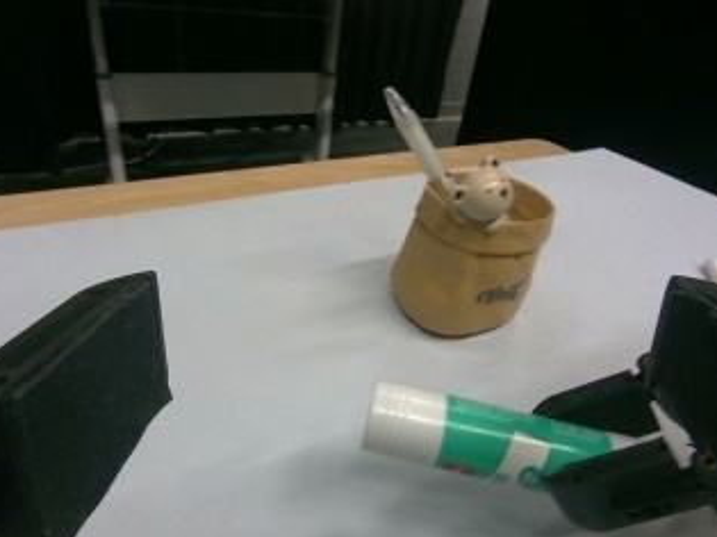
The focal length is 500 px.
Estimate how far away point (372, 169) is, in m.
0.546
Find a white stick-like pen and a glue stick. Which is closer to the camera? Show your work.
White stick-like pen: at (404, 117), depth: about 26.9 cm
Glue stick: at (488, 442), depth: about 16.1 cm
Depths: 16.1 < 26.9
Answer: glue stick
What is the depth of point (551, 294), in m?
0.349
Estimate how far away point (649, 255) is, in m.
0.416
